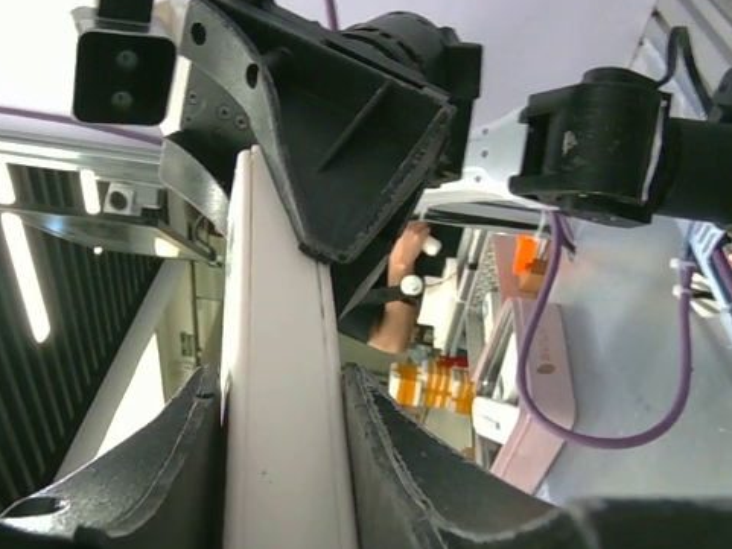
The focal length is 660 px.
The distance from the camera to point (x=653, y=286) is 581 mm.
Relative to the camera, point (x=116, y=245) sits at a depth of 922 mm.
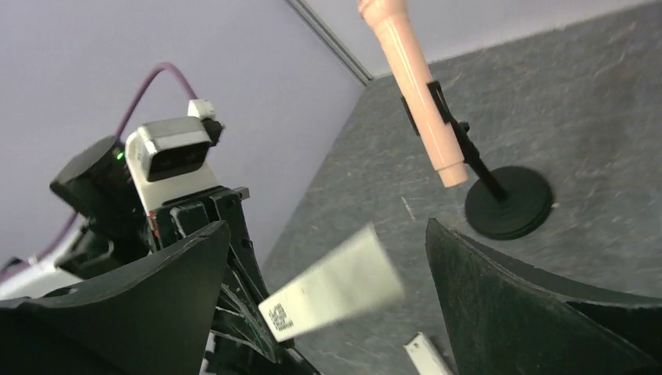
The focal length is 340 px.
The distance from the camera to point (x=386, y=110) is 836 mm.
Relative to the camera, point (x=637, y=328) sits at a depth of 48 mm.
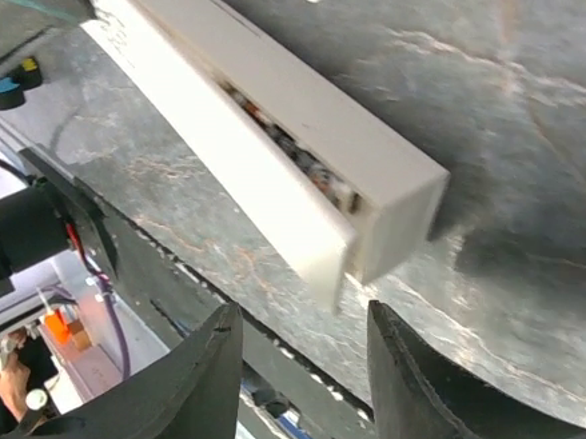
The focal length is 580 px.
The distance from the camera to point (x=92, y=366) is 800 mm.
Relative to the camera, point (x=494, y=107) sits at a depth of 112 mm.
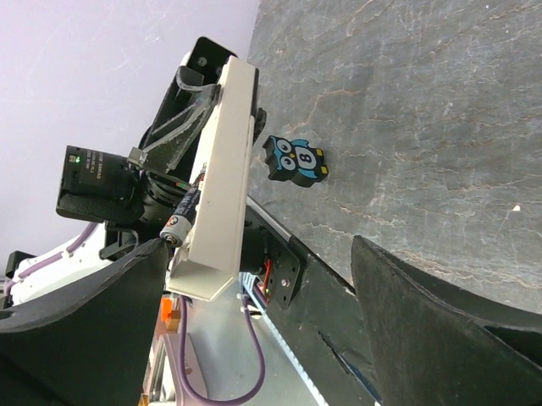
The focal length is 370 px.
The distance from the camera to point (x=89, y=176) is 312 mm.
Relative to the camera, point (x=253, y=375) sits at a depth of 511 mm.
